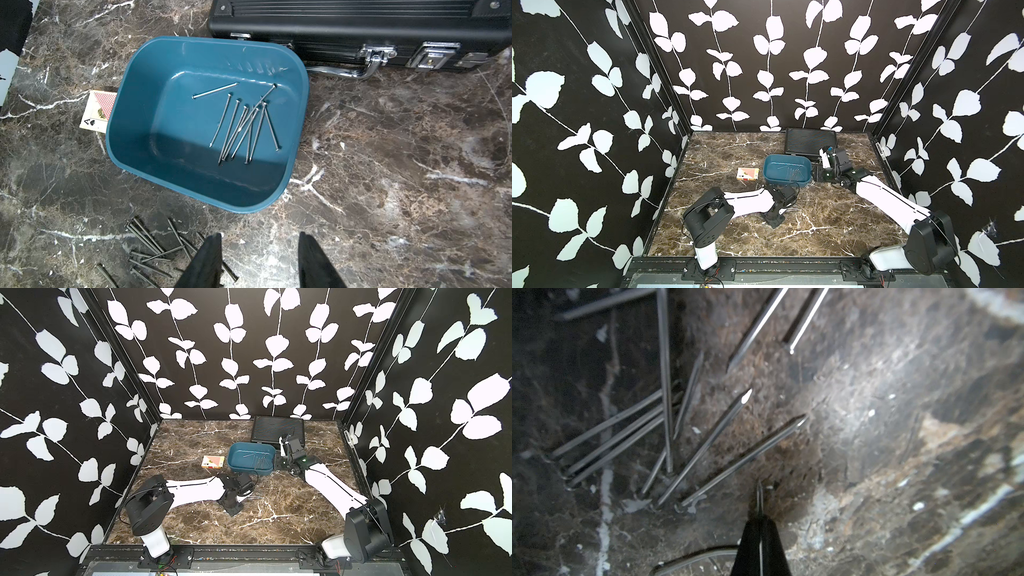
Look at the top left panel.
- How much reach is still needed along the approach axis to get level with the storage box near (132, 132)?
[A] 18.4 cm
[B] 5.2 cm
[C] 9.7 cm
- A
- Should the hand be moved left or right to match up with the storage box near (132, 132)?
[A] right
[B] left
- B
